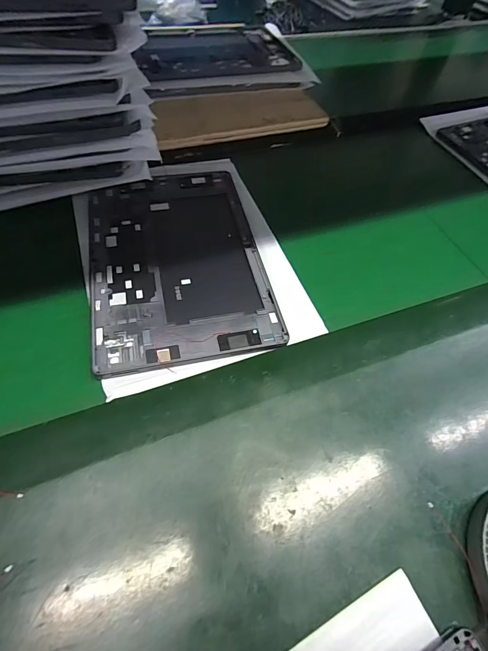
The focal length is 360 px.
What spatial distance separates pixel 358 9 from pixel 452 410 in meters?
0.838

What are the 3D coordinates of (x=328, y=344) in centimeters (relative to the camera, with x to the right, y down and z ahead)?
(7.6, 1.7, 32.7)

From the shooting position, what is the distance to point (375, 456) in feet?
0.907

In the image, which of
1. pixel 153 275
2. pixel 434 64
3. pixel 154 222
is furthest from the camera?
pixel 434 64

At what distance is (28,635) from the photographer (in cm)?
20.7

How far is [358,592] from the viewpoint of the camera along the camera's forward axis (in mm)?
233

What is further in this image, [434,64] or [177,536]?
[434,64]

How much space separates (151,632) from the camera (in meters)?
0.215

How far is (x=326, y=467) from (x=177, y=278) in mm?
217

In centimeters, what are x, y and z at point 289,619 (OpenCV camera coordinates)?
(2.8, 18.0, 22.2)

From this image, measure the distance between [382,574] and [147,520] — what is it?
159 millimetres

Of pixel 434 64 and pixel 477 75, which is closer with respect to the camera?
pixel 434 64

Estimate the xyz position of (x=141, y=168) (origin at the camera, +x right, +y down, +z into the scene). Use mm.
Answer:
(-119, -182, 422)

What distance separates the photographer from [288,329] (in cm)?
32.9

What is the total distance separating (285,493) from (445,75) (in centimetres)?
105.4

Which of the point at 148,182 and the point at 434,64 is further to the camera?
the point at 434,64

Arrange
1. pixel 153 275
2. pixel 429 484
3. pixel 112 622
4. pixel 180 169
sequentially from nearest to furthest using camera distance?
1. pixel 112 622
2. pixel 429 484
3. pixel 153 275
4. pixel 180 169

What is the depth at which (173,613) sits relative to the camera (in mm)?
221

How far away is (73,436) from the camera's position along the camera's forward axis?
0.263 metres

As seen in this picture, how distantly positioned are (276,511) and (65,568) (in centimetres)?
13.7

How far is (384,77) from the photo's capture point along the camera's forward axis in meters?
0.892

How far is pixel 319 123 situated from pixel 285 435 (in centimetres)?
44.6

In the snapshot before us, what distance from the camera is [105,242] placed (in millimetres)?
380
